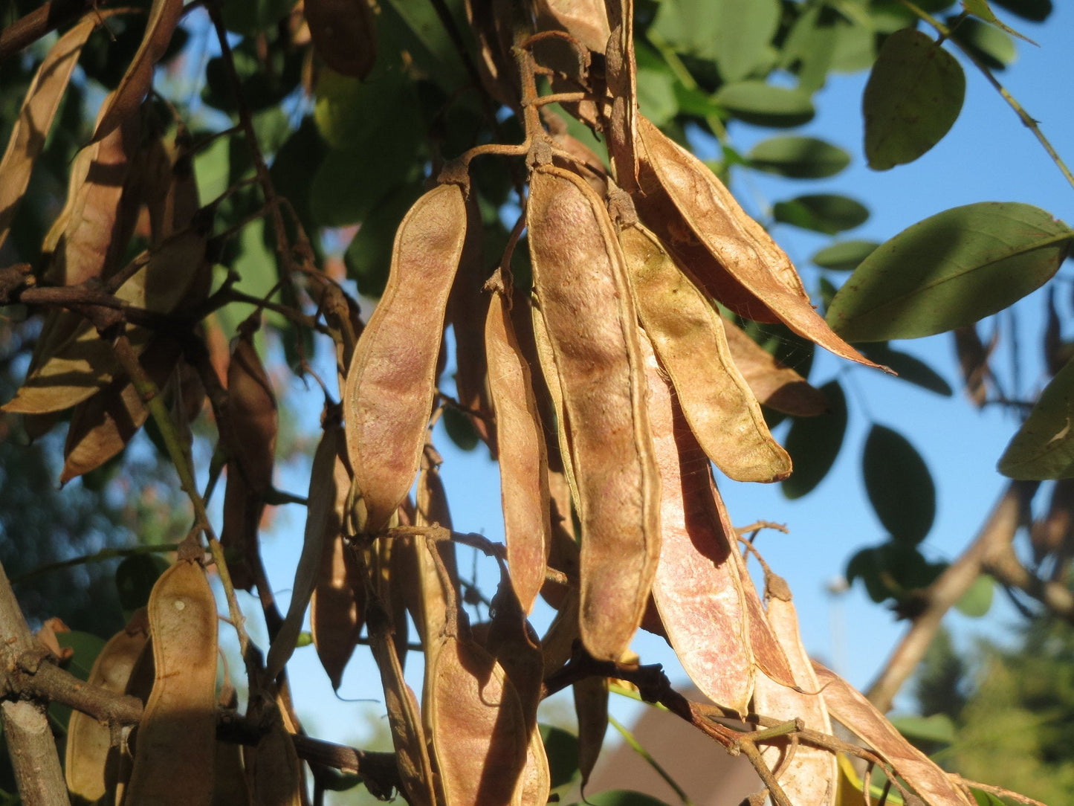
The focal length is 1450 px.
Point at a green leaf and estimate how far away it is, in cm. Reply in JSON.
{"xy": [910, 99], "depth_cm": 29.4}
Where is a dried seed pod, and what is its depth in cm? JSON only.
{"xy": [595, 402], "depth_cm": 22.1}
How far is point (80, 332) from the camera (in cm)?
29.2
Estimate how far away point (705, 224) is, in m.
0.234
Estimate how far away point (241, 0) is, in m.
0.362
